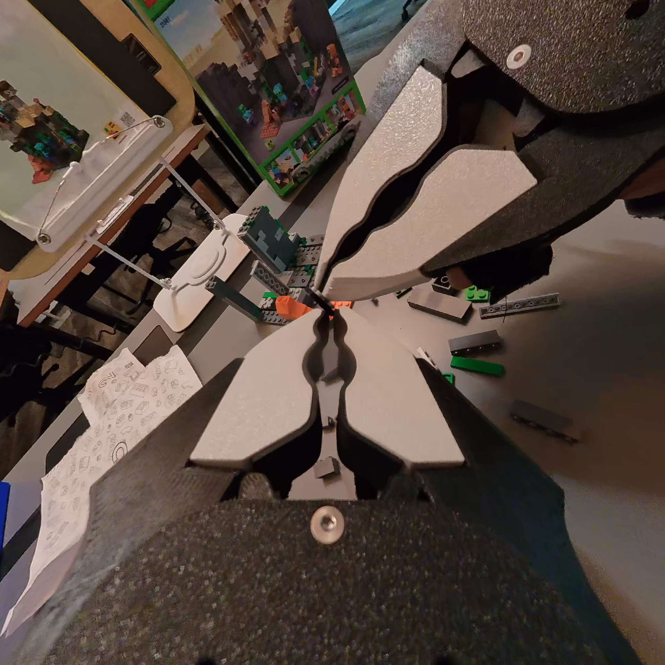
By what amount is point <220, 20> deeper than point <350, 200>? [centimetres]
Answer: 20.7 centimetres.
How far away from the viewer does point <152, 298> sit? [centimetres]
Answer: 231.9 centimetres.
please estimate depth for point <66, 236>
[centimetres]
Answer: 33.0 centimetres.
